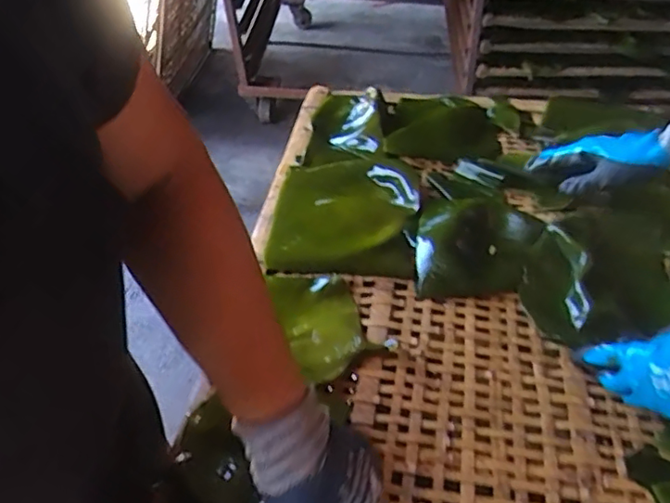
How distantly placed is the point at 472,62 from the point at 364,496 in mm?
2450

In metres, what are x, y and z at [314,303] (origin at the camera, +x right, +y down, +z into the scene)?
(-0.025, 0.064, 0.754)

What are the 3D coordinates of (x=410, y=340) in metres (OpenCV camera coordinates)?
(0.086, 0.101, 0.695)

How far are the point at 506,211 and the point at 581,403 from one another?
290 mm

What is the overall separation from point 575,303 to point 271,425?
47.6 cm

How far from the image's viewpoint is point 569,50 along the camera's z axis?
257.3cm

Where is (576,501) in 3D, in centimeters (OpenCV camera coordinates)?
(22.1, 22.8, 55.5)

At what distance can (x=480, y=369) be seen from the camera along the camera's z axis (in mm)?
666

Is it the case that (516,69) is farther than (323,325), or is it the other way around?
(516,69)

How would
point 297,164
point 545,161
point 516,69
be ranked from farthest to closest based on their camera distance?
point 516,69 > point 297,164 > point 545,161

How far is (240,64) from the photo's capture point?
2495mm

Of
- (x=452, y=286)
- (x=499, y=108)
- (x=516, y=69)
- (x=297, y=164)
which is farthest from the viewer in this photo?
(x=516, y=69)

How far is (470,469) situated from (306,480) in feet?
0.754

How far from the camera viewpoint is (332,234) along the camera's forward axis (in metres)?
0.834

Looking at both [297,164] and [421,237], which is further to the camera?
[297,164]

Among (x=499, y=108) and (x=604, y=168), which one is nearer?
(x=604, y=168)

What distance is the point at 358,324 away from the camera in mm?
719

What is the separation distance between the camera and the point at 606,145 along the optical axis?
783mm

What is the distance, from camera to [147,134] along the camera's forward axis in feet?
1.357

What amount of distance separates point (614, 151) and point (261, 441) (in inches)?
24.03

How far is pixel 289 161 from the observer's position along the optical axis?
99.5 cm

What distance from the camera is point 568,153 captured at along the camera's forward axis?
81.8 cm

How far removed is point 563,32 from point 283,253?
7.250 ft
